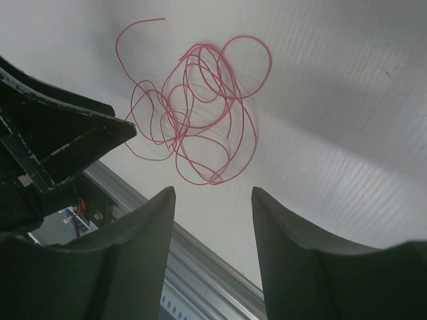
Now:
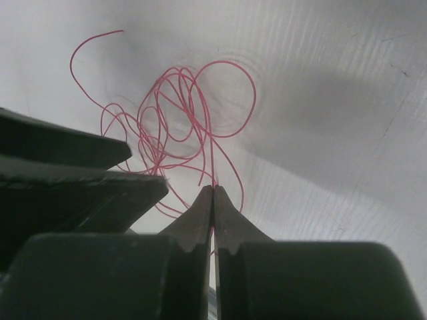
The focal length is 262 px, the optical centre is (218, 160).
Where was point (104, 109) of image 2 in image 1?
[137, 84]
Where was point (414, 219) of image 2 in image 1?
[385, 190]
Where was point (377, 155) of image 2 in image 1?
[362, 136]
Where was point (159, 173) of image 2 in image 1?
[179, 144]
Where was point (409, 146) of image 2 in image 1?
[386, 130]
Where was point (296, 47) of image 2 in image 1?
[308, 46]
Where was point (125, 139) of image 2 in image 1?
[152, 113]
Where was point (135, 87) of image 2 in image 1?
[168, 68]
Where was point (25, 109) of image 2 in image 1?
[60, 80]
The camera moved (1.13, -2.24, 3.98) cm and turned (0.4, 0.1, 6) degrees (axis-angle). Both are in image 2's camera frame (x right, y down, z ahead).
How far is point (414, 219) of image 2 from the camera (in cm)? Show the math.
In image 1: (385, 190)
Lens distortion: small
Corrected for the turn = (385, 190) rotated by (-0.4, -0.1, -6) degrees = (387, 174)
Disparity in y = 174 - 219 = -45 px
Pixels from centre = 174 - 160 = 14 px
Depth = (focal length * move down - pixels from centre * move ahead) / disparity = (262 * (-2.24) - 14 * 3.98) / (-45) = (-586.88 - 55.72) / (-45) = -642.6 / (-45) = 14.3 cm
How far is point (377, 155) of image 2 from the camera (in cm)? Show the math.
In image 1: (362, 136)
Lens distortion: small
Corrected for the turn = (362, 136) rotated by (-0.4, -0.1, -6) degrees = (358, 123)
Disparity in y = 123 - 155 = -32 px
Pixels from centre = 123 - 160 = -37 px
Depth = (focal length * move down - pixels from centre * move ahead) / disparity = (262 * (-2.24) - (-37) * 3.98) / (-32) = (-586.88 - (-147.26)) / (-32) = -439.62 / (-32) = 13.7 cm
